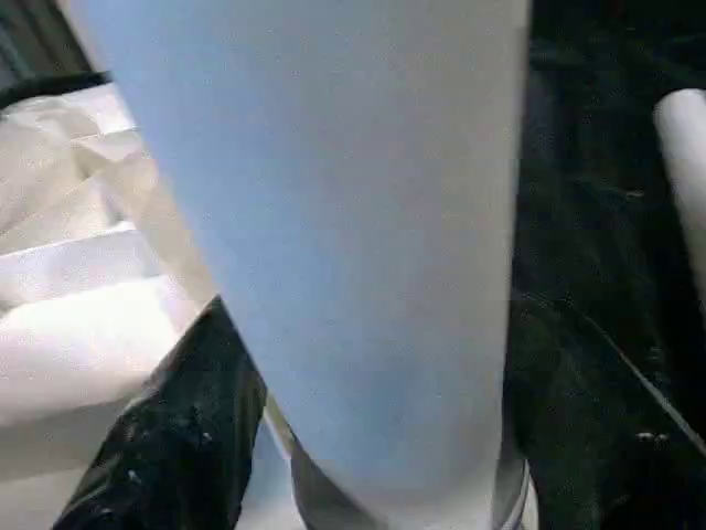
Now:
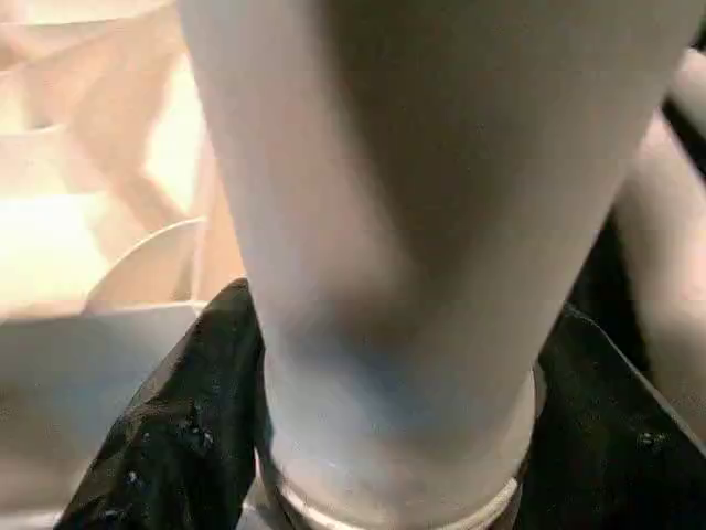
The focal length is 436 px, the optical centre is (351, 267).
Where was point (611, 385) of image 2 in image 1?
on the gripper
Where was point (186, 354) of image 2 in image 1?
on the gripper
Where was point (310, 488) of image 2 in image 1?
out of view
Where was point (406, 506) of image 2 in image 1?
out of view
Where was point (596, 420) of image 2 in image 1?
on the gripper
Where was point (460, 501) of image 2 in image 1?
out of view
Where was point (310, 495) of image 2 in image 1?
out of view
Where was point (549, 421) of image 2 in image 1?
on the gripper
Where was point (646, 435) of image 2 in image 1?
on the gripper
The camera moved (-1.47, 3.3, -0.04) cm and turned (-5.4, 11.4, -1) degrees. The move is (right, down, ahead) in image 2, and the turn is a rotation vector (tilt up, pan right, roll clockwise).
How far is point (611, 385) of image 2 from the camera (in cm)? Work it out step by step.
Match in image 1: it moves with the camera, so can't triangulate
Depth ~ 6.8 cm
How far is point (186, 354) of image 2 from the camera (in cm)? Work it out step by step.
Match in image 1: it moves with the camera, so can't triangulate
Depth ~ 7.4 cm
